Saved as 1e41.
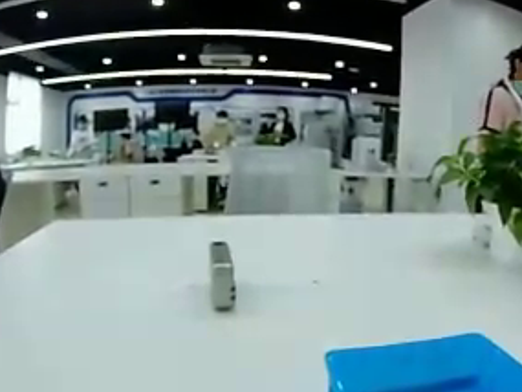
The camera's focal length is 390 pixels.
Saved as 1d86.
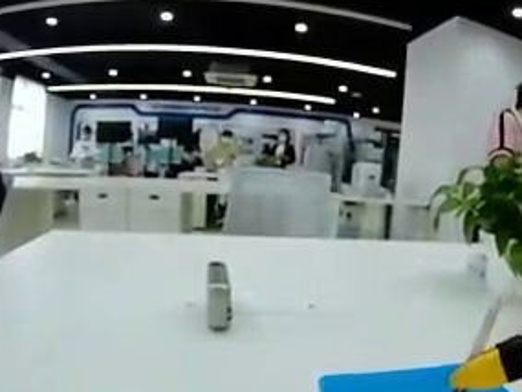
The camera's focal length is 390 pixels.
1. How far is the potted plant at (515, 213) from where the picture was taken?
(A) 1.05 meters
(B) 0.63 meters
B
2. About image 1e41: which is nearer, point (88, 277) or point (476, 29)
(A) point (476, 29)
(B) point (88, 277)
B
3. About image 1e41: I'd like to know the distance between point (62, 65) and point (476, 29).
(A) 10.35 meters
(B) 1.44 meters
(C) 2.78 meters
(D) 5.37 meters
D
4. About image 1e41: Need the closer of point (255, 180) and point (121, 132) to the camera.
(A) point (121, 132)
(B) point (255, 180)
B
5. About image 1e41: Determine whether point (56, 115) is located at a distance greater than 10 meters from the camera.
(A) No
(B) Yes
A
